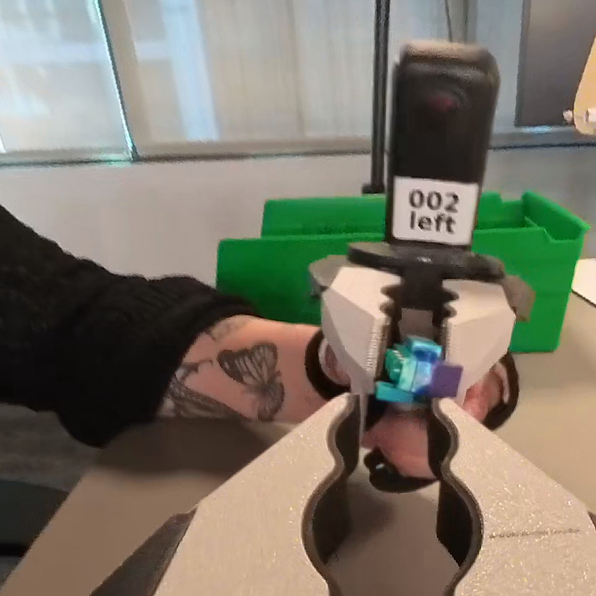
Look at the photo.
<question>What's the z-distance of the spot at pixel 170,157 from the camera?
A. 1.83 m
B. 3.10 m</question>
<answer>B</answer>
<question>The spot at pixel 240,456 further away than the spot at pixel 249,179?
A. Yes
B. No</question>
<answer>B</answer>
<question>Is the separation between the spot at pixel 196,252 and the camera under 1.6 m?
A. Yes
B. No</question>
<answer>B</answer>
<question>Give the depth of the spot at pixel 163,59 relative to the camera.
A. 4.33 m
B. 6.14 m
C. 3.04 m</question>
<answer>C</answer>
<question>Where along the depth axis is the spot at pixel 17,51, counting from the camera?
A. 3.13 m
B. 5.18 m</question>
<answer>A</answer>
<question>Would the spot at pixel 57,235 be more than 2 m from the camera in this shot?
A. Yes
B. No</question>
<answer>A</answer>
